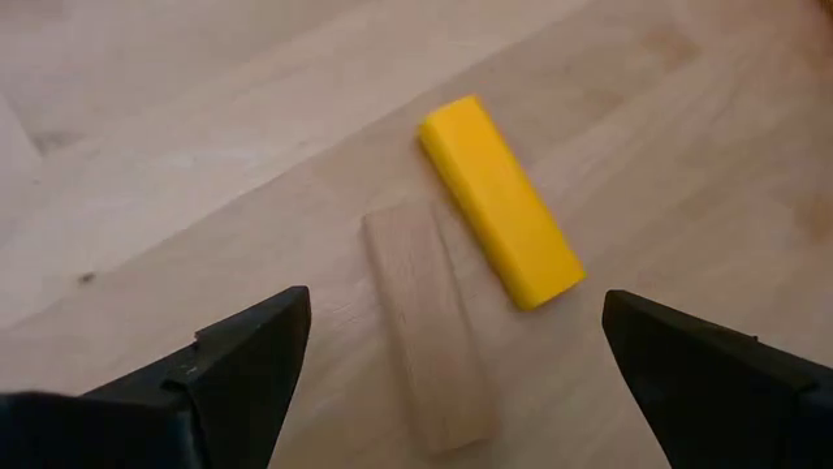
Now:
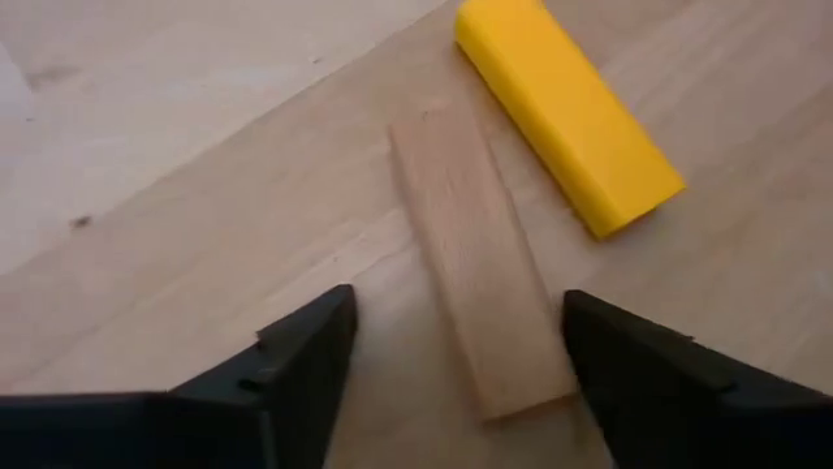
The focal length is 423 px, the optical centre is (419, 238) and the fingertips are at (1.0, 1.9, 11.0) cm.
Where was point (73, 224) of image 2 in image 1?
[79, 280]
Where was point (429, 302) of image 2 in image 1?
[389, 355]
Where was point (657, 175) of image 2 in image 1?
[565, 268]
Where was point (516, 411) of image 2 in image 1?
[454, 447]
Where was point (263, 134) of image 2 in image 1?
[252, 207]
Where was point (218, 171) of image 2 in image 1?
[210, 238]
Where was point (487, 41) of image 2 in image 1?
[443, 148]
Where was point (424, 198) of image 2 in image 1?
[391, 276]
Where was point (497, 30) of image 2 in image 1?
[451, 142]
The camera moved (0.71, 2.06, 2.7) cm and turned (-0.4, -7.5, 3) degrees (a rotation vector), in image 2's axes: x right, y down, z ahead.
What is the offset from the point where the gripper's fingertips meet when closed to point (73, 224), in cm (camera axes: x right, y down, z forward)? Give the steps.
Match in image 1: (79, 280)
Lens distortion: small
With the camera's turn undone = (79, 280) rotated by (0.4, 7.5, -3) degrees = (164, 288)
Parallax in x = 164 − 73 = 91 px
Pixels from centre = 164 − 419 = -255 px
Depth = (focal length × move right − pixels from centre × move ahead) ÷ parallax = (423 × 0.71 − (-255) × 2.7) ÷ 91 = (300.33 − (-688.5)) ÷ 91 = 988.83 ÷ 91 = 10.9 cm
Right of the camera ≈ -9.1 cm
Down from the camera ≈ -0.4 cm
From the fingertips = (right, down, depth) − fingertips = (-9.1, -0.4, 10.9) − (1.0, 1.9, 11.0) = (-10.1, -2.3, -0.1) cm
Between the fingers? no
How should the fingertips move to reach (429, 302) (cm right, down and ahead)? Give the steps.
Match in image 1: (389, 355)
Lens distortion: small
With the camera's turn undone = (389, 355) rotated by (0.4, 7.5, -3) degrees = (451, 352)
Parallax in y = 352 − 302 = 50 px
Pixels from centre = 352 − 238 = 114 px
Depth = (focal length × move down − pixels from centre × move ahead) ÷ parallax = (423 × 2.06 − 114 × 2.7) ÷ 50 = (871.38 − 307.8) ÷ 50 = 563.58 ÷ 50 = 11.3 cm
Right of the camera = (x − centre x) × depth ÷ focal length = (429 − 419) × 11.3 ÷ 423 = 0.3 cm
Down from the camera = (y − centre y) × depth ÷ focal length = (302 − 238) × 11.3 ÷ 423 = 1.7 cm
From the fingertips = (right, down, depth) − fingertips = (0.3, 1.7, 11.3) − (1.0, 1.9, 11.0) = (-0.7, -0.2, 0.3) cm
Between the fingers? yes
